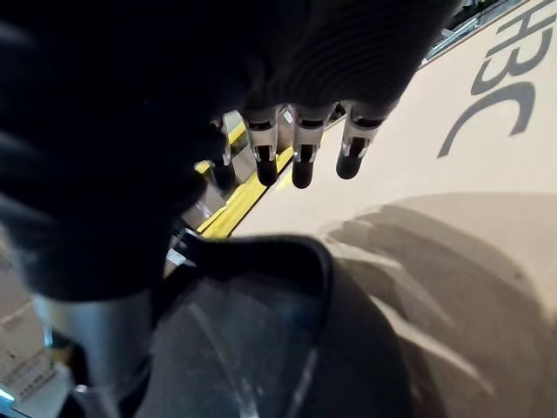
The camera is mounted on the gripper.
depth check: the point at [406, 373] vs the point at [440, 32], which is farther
the point at [406, 373]
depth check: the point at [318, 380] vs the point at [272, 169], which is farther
the point at [272, 169]
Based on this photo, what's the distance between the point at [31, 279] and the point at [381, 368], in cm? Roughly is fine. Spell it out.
eleven centimetres
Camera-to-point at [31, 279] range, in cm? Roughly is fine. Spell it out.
eight centimetres
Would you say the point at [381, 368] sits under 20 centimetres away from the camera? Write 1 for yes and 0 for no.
1
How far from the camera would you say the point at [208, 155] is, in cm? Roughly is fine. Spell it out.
eight centimetres
